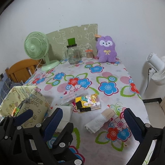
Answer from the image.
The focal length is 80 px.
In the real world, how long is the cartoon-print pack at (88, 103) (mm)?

about 72 mm

